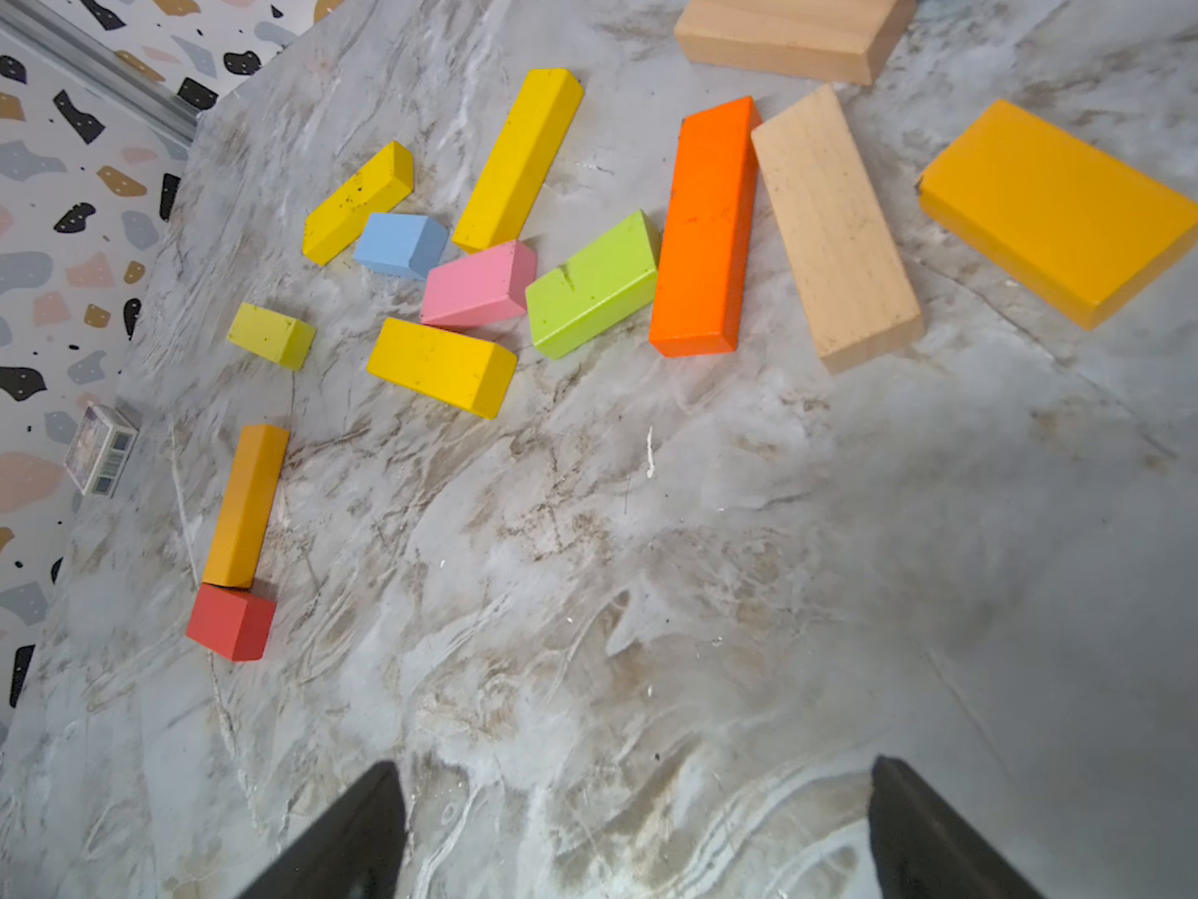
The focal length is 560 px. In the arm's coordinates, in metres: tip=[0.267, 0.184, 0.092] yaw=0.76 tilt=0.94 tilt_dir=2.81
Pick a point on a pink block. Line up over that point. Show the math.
Pink block: pixel (476, 285)
Where the gripper would land: (790, 748)
Error right in the image: about -0.125 m
Error up in the image: about 0.177 m
Image right, in the arm's axes = (cos(yaw), sin(yaw)) = (cos(0.76), sin(0.76)) = (0.725, 0.689)
Image up, in the arm's axes = (-sin(yaw), cos(yaw)) = (-0.689, 0.725)
Move = error right * image right + error up * image up = -0.125 * (0.725, 0.689) + 0.177 * (-0.689, 0.725) = (-0.213, 0.042) m
Target = tip + move = (0.267, 0.184) + (-0.213, 0.042) = (0.054, 0.226) m
Length of the move = sqrt((-0.213)^2 + 0.042^2) = 0.217 m
Lined up already (within 0.02 m)? 0.217 >= 0.02, so no
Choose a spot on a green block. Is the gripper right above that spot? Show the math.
Green block: pixel (598, 289)
Where the gripper would land: (790, 748)
Error right in the image: about -0.058 m
Error up in the image: about 0.151 m
Image right, in the arm's axes = (cos(yaw), sin(yaw)) = (cos(0.76), sin(0.76)) = (0.725, 0.689)
Image up, in the arm's axes = (-sin(yaw), cos(yaw)) = (-0.689, 0.725)
Move = error right * image right + error up * image up = -0.058 * (0.725, 0.689) + 0.151 * (-0.689, 0.725) = (-0.146, 0.070) m
Target = tip + move = (0.267, 0.184) + (-0.146, 0.070) = (0.121, 0.254) m
Length of the move = sqrt((-0.146)^2 + 0.070^2) = 0.162 m
Lined up (within 0.02 m)? 0.162 >= 0.02, so no
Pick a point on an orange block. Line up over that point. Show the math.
Orange block: pixel (703, 240)
Where the gripper would land: (790, 748)
Error right in the image: about -0.012 m
Error up in the image: about 0.154 m
Image right, in the arm's axes = (cos(yaw), sin(yaw)) = (cos(0.76), sin(0.76)) = (0.725, 0.689)
Image up, in the arm's axes = (-sin(yaw), cos(yaw)) = (-0.689, 0.725)
Move = error right * image right + error up * image up = -0.012 * (0.725, 0.689) + 0.154 * (-0.689, 0.725) = (-0.115, 0.103) m
Target = tip + move = (0.267, 0.184) + (-0.115, 0.103) = (0.152, 0.287) m
Length of the move = sqrt((-0.115)^2 + 0.103^2) = 0.154 m
Lined up already (within 0.02 m)? 0.154 >= 0.02, so no
